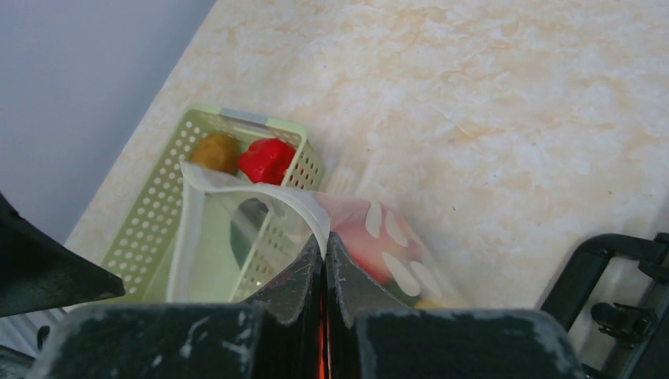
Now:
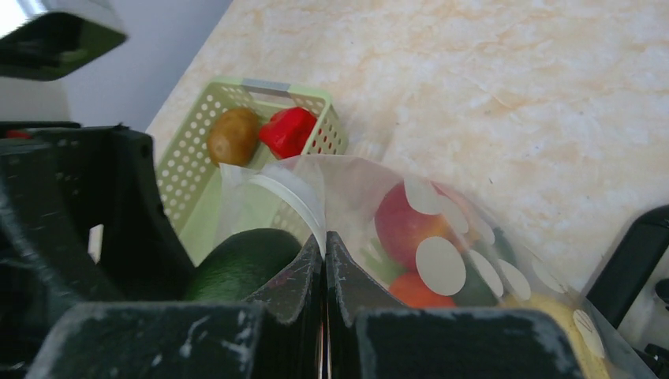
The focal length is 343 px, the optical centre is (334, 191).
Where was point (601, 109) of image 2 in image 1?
[551, 140]
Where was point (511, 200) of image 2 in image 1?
[472, 226]
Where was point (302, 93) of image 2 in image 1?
[279, 127]
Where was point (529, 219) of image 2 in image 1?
[487, 245]
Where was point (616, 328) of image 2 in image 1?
hidden
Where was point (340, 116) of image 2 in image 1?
[315, 143]
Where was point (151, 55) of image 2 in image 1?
[125, 73]
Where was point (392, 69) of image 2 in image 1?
[363, 95]
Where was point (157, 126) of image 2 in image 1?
[134, 146]
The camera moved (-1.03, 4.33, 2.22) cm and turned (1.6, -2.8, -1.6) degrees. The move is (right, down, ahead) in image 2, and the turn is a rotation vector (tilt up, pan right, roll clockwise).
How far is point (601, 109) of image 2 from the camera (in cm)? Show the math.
In image 1: (551, 140)
Lens distortion: small
With the camera's turn undone = (551, 140) rotated by (-1.6, 2.8, 1.6) degrees = (576, 155)
Shift in y = 155 - 109 = 46 px
Pixels from centre = 155 - 191 = -36 px
Depth = (focal length · move down - pixels from centre · move ahead) / shift = (343 · 4.33 - (-36) · 2.22) / 46 = (1485.19 - (-79.92)) / 46 = 1565.11 / 46 = 34.0 cm
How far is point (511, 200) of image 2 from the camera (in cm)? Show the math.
In image 1: (472, 226)
Lens distortion: small
With the camera's turn undone = (472, 226) rotated by (-1.6, 2.8, 1.6) degrees = (491, 241)
Shift in y = 241 - 200 = 41 px
Pixels from centre = 241 - 191 = 50 px
Depth = (focal length · move down - pixels from centre · move ahead) / shift = (343 · 4.33 - 50 · 2.22) / 41 = (1485.19 - 111) / 41 = 1374.19 / 41 = 33.5 cm
